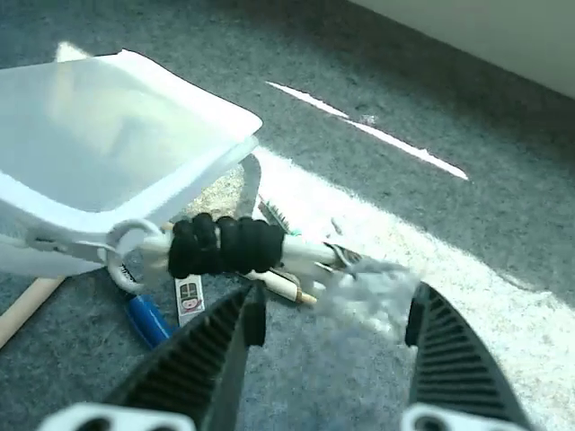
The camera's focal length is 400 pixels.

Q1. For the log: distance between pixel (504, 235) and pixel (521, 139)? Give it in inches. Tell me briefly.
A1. Just about 4.4 in.

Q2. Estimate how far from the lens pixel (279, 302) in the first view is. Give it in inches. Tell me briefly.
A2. 10.5 in from the camera.

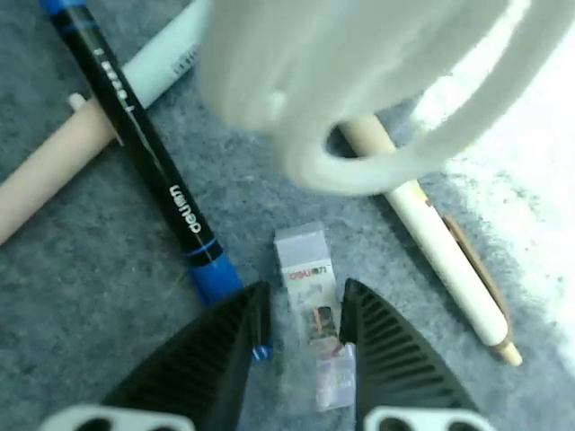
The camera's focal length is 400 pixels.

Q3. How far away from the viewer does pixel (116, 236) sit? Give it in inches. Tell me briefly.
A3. The camera is 5.3 in from pixel (116, 236).

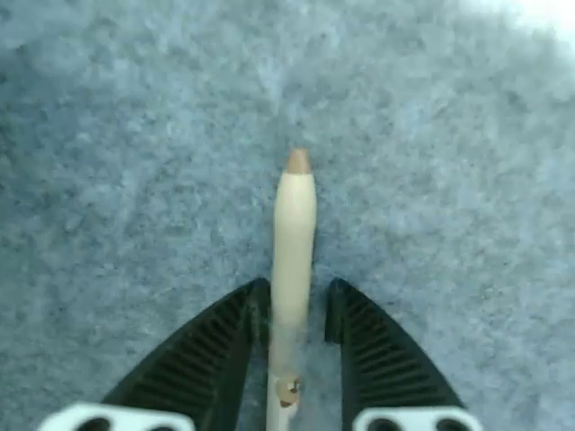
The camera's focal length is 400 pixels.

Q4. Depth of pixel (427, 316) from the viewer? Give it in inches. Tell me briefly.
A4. It's about 4.8 in away.

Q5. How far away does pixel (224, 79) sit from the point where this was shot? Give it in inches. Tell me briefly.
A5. I'd say 3.8 in.

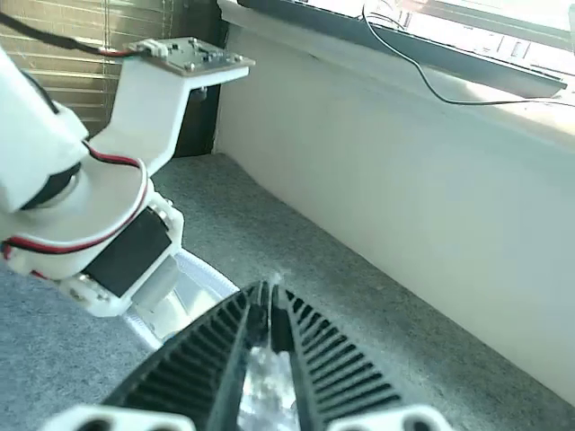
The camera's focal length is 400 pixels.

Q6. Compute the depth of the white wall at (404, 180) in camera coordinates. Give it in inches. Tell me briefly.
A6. 20.3 in.

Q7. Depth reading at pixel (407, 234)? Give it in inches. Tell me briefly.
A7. Depth: 20.9 in.

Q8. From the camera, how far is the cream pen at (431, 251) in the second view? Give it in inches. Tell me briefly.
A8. It's 5.1 in away.

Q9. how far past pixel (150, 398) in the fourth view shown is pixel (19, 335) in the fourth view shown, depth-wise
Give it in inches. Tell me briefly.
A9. About 11.1 in.

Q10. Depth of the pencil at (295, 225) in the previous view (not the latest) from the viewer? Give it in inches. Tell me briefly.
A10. Somewhere near 3.9 in.

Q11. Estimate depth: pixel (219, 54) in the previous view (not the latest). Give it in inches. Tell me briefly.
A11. 3.7 in, roughly.

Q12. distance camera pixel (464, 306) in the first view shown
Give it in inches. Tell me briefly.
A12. Close to 11.0 in.

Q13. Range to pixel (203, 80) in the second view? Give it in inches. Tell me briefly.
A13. Pixel (203, 80) in the second view sits about 5.0 in away.

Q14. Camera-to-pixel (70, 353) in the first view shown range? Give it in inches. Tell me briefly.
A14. That's 9.4 in.

